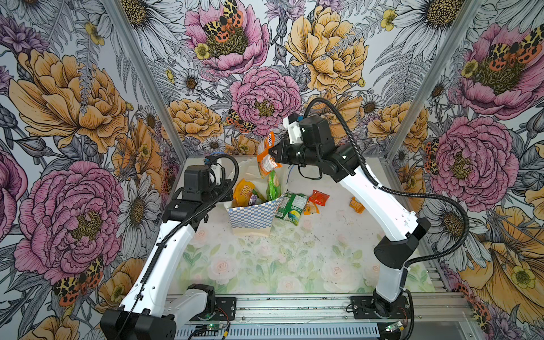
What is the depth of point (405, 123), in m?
1.083
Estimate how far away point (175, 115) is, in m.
1.050
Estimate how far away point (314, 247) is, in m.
0.901
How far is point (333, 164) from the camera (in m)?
0.484
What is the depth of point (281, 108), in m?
1.038
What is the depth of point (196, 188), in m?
0.541
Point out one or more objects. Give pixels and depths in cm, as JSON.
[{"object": "small orange white candy packet", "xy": [310, 208], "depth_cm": 99.1}, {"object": "green white snack packet", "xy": [290, 206], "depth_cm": 98.5}, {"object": "red snack packet", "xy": [319, 198], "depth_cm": 101.2}]
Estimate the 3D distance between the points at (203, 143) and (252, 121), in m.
0.315
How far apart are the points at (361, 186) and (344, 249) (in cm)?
51.3
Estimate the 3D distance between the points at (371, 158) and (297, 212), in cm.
59.8
